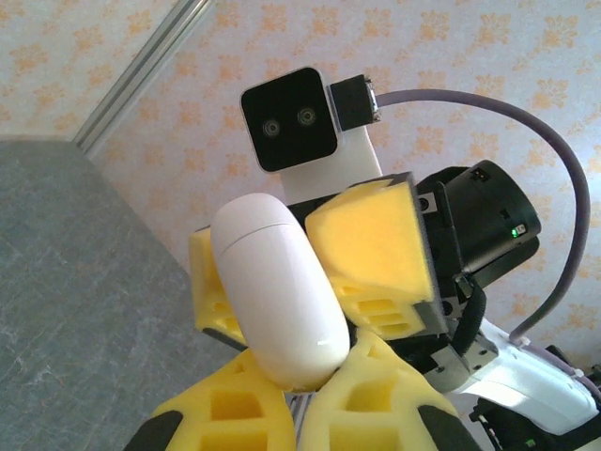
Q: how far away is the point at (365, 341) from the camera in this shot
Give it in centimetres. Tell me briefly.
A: In camera coordinates, the point at (365, 341) has a depth of 8.3 cm.
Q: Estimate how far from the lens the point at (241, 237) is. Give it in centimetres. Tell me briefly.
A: The distance between the lens and the point at (241, 237) is 7.6 cm.
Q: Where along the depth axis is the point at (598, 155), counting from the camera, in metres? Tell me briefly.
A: Measured from the camera, the point at (598, 155) is 0.611 m away.
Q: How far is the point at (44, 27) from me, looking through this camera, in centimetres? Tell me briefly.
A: In camera coordinates, the point at (44, 27) has a depth of 53.1 cm.
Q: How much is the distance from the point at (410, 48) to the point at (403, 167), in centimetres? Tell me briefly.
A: The distance from the point at (410, 48) to the point at (403, 167) is 20.5 cm.
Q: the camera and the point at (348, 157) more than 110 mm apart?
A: yes
